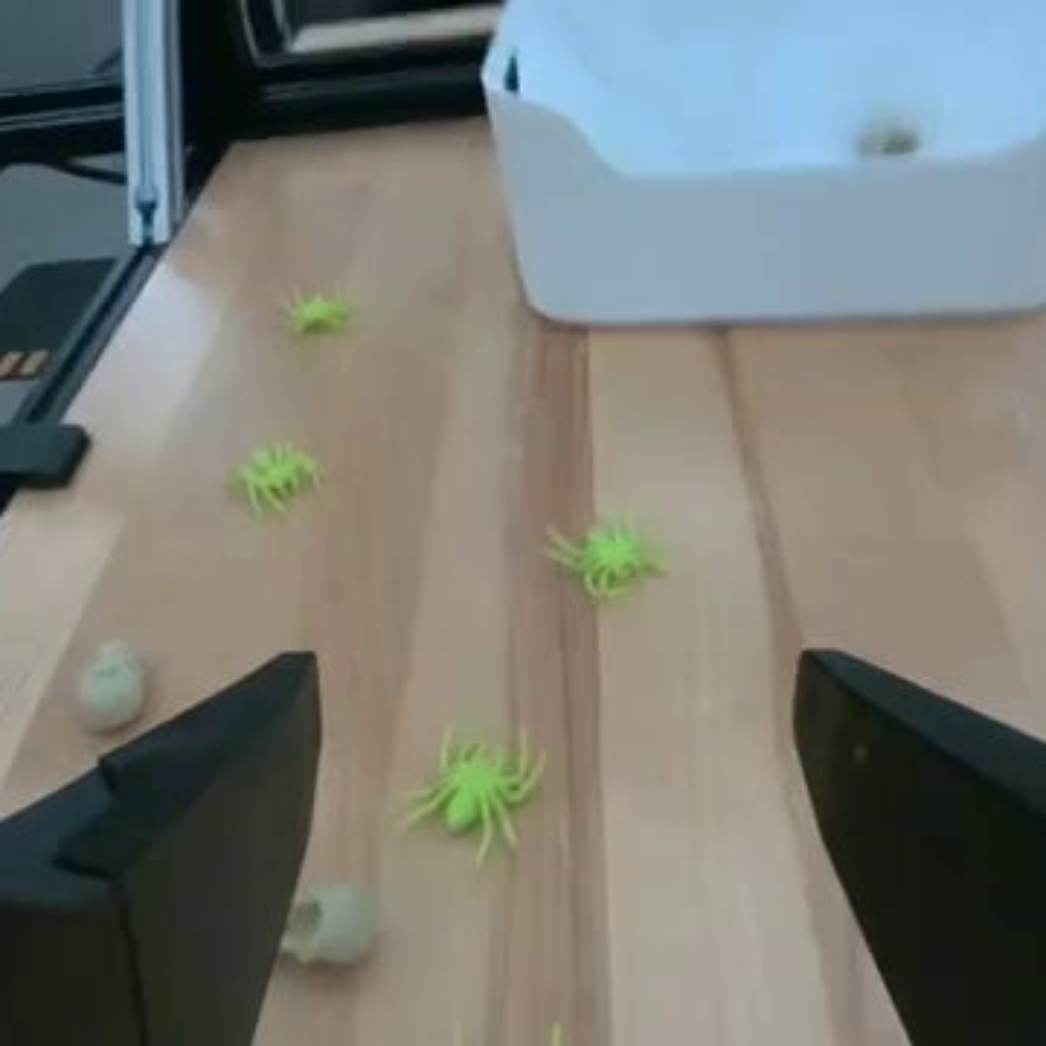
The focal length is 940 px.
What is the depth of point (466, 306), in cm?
35.0
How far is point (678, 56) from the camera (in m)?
0.37
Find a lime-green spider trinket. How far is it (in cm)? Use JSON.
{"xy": [283, 475], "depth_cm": 28.7}
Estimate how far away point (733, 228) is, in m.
0.29
